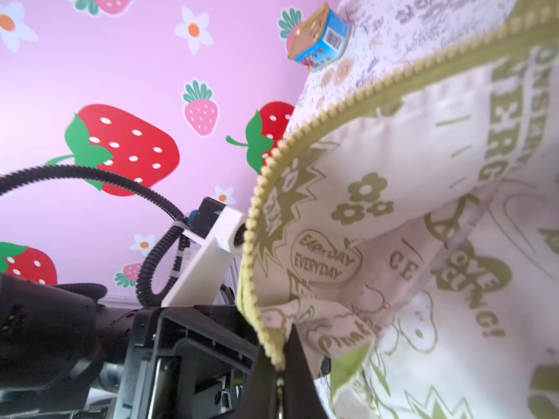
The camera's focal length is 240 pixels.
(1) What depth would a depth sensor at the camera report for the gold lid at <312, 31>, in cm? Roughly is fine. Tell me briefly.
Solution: Maybe 36 cm.
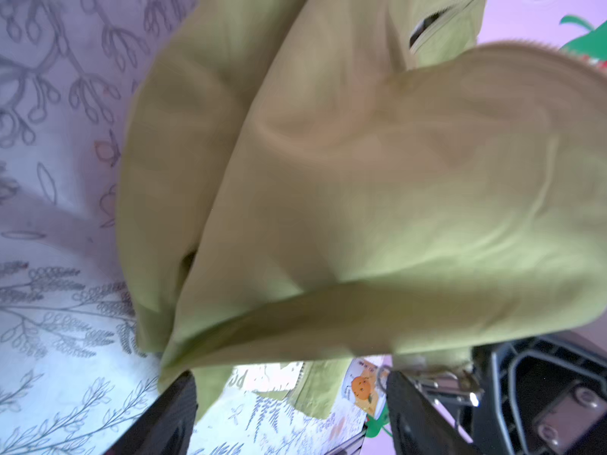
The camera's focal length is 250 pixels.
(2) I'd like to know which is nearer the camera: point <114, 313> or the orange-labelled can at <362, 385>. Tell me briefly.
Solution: Going with point <114, 313>.
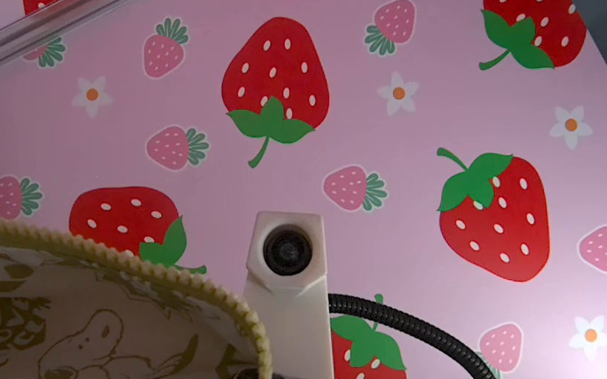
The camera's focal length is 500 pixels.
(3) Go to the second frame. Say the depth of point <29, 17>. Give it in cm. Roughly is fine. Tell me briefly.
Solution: About 8 cm from the camera.
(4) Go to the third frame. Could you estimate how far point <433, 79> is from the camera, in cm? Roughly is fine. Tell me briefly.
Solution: Estimated at 78 cm.
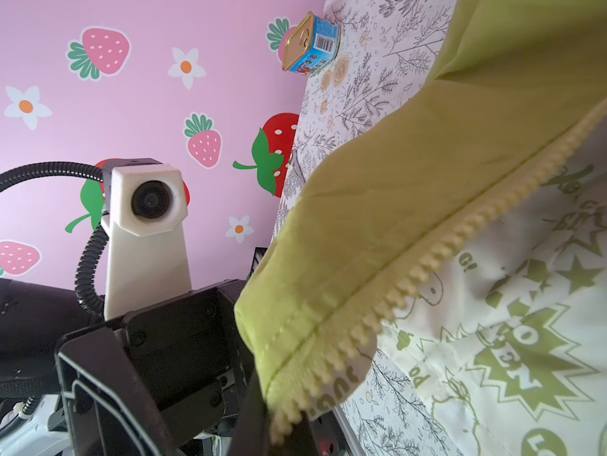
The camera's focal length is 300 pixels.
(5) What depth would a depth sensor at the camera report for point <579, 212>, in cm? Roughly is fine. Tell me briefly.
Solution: Maybe 15 cm.
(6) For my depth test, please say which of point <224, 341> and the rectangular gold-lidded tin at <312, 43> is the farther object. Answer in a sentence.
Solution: The rectangular gold-lidded tin at <312, 43> is further away.
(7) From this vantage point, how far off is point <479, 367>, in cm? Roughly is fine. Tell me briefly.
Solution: Roughly 18 cm from the viewpoint.
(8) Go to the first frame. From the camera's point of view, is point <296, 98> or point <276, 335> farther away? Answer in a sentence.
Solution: I'd go with point <296, 98>.
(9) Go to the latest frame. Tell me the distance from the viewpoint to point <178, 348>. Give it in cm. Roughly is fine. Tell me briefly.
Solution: Somewhere near 14 cm.
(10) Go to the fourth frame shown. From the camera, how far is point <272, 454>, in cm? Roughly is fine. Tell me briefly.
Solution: Roughly 6 cm from the viewpoint.
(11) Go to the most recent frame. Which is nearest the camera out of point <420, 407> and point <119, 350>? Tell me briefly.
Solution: Looks like point <119, 350>.
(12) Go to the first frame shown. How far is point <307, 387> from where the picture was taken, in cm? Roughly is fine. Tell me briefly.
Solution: Roughly 6 cm from the viewpoint.
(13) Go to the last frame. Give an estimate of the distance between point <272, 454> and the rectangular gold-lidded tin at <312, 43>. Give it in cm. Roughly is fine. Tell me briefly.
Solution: 47 cm
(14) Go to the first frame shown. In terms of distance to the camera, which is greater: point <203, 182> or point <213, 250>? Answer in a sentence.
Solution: The more distant is point <203, 182>.
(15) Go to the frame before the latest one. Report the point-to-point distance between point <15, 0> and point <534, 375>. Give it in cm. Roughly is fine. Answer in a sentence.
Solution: They're about 90 cm apart.
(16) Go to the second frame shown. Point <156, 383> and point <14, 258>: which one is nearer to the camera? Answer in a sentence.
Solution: The nearer one is point <14, 258>.
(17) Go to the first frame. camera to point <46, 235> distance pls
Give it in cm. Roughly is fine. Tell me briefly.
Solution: 49 cm.
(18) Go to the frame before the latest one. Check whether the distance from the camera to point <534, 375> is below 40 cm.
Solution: No.
